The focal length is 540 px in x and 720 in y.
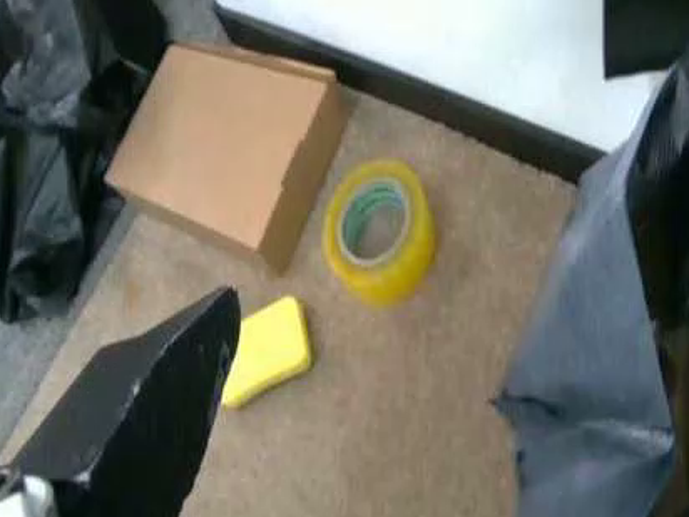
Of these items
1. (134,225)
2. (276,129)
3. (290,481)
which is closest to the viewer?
(290,481)

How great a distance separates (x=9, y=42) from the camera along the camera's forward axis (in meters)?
0.890

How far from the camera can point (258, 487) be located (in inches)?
23.22

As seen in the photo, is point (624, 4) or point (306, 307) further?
point (306, 307)

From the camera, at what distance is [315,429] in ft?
1.936

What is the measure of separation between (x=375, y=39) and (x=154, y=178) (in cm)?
32.1

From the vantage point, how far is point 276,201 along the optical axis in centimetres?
65.1

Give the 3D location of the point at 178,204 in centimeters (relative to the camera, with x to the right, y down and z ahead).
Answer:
(-20.7, -4.9, 71.5)

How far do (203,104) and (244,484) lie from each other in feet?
1.248

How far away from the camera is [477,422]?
1.718 feet

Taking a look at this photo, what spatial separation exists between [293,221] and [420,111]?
7.38 inches

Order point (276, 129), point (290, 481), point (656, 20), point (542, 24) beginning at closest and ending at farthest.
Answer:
point (656, 20), point (542, 24), point (290, 481), point (276, 129)

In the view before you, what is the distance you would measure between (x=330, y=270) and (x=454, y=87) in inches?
8.43

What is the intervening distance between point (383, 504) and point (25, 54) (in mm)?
720

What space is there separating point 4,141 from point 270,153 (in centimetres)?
37.8

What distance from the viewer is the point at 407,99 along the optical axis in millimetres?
683

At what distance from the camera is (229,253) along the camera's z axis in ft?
2.371

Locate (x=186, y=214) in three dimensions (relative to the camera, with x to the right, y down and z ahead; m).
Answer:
(-0.193, -0.039, 0.703)

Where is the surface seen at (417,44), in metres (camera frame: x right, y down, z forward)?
(0.081, -0.177, 0.604)

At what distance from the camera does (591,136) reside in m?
0.516

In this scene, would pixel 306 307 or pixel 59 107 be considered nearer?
pixel 306 307

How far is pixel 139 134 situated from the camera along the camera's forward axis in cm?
79.4
